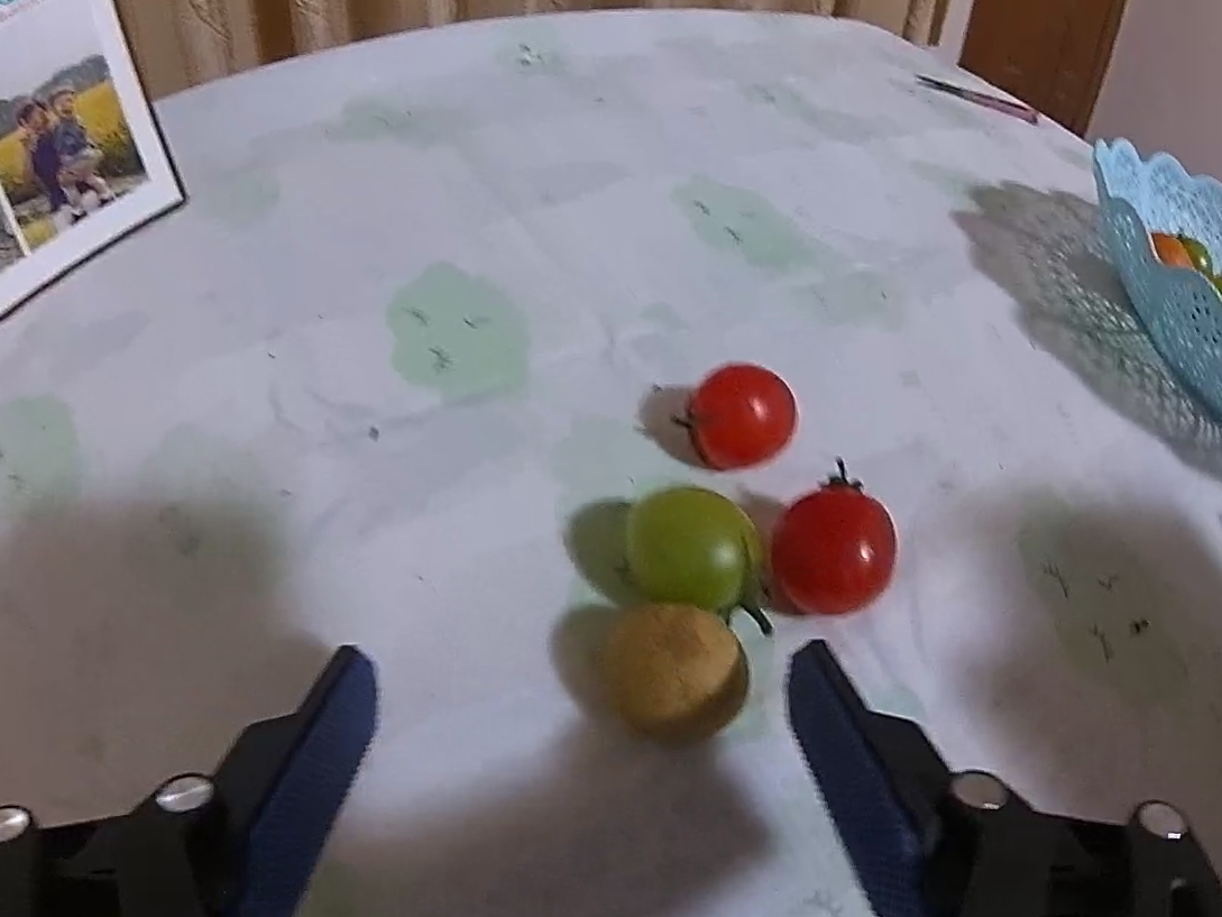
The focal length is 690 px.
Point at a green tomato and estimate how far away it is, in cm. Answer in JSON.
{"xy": [694, 548], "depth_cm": 13.5}
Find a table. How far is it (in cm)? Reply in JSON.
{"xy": [366, 405], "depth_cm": 18.9}
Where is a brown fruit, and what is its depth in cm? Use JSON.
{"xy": [677, 671], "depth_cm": 11.9}
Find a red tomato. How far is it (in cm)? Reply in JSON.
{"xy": [834, 548], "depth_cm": 13.7}
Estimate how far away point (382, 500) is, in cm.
16.9
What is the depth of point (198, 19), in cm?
50.5
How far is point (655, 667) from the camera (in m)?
0.121
